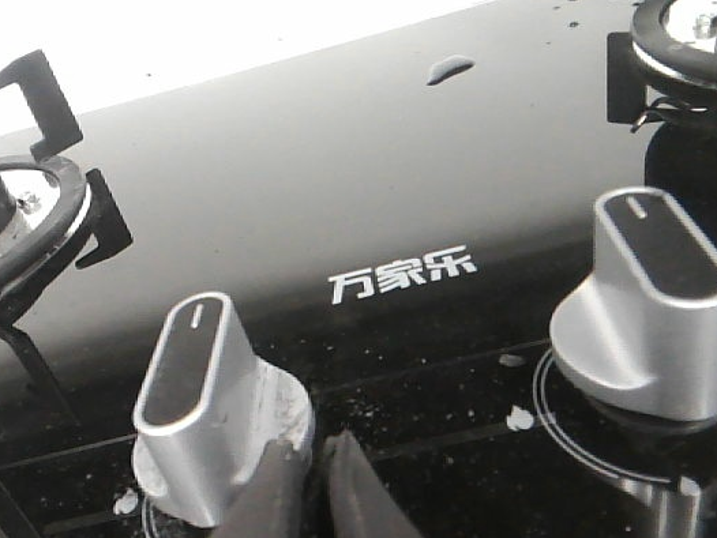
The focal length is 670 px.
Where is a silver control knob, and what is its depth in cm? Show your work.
Position in the image: (649, 337)
Endpoints: (629, 409), (698, 228)
Size in the image = √((698 - 629)² + (409 - 228)²) = 194 px
True size ≈ 3.9 cm
Depth = focal length × true size / size in the image = 670 × 3.9 / 194 = 13.5 cm
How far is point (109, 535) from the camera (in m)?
0.165
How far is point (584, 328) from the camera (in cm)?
15.0
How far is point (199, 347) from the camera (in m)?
0.148
